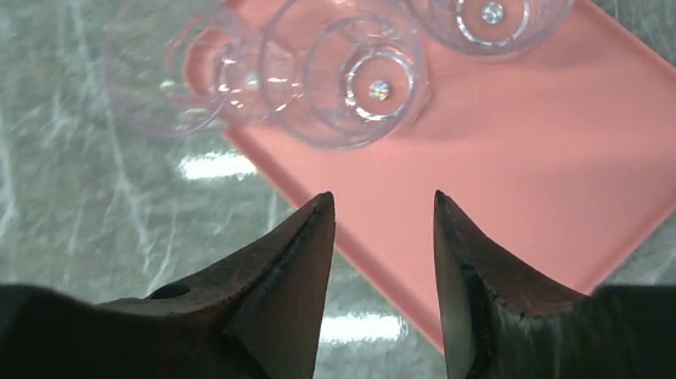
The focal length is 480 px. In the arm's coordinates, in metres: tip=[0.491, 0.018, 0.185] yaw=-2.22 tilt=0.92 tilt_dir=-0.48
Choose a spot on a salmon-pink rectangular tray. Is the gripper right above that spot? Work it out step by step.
Salmon-pink rectangular tray: at (572, 146)
Going straight down, the gripper lands at: (448, 182)
Error right in the picture ≈ 0.076 m
Error up in the picture ≈ 0.024 m
Picture right, in the arm's axes = (cos(yaw), sin(yaw)) = (cos(-2.22), sin(-2.22)) = (-0.605, -0.797)
Picture up, in the arm's axes = (-sin(yaw), cos(yaw)) = (0.797, -0.605)
Move = error right × picture right + error up × picture up = 0.076 × (-0.605, -0.797) + 0.024 × (0.797, -0.605) = (-0.027, -0.075) m
New position = tip + move = (0.491, 0.018) + (-0.027, -0.075) = (0.464, -0.057) m
Distance to move = √((-0.027)² + (-0.075)²) = 0.080 m
Lined up (within 0.02 m)? 0.080 ≥ 0.02, so no
